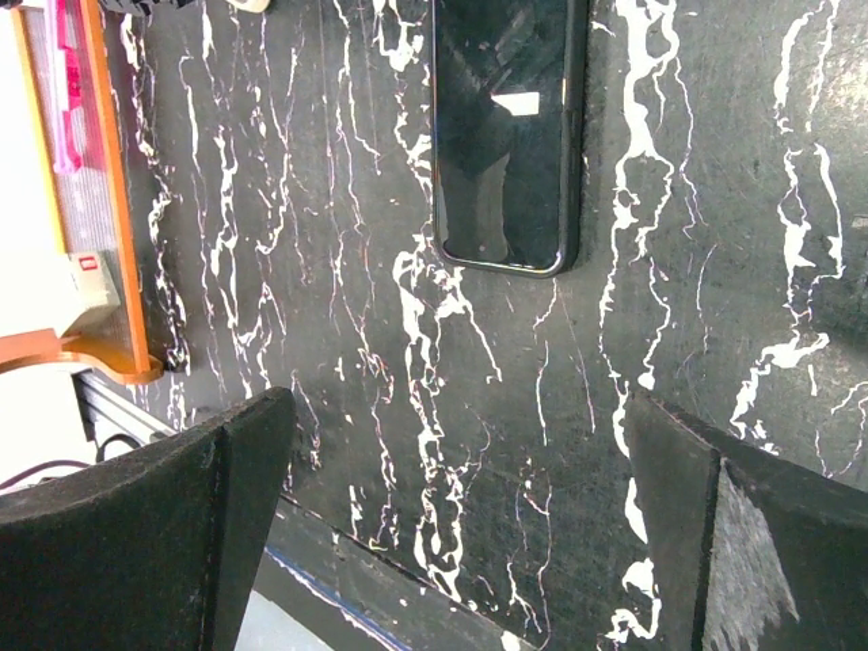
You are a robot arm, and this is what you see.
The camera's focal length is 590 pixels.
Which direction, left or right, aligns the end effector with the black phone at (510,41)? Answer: Right
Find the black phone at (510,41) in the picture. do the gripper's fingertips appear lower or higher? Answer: Lower
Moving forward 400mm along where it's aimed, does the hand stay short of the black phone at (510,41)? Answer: No
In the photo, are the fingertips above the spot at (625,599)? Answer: Yes
